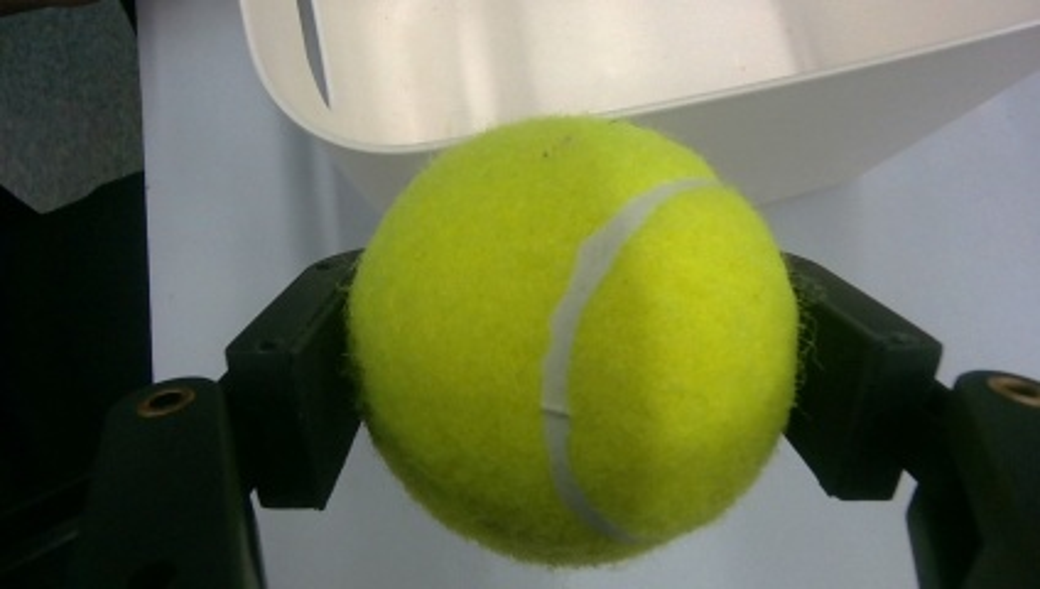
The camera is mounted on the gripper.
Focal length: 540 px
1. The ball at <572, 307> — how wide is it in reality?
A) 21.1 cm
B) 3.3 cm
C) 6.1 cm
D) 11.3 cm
C
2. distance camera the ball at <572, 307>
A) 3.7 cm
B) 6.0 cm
B
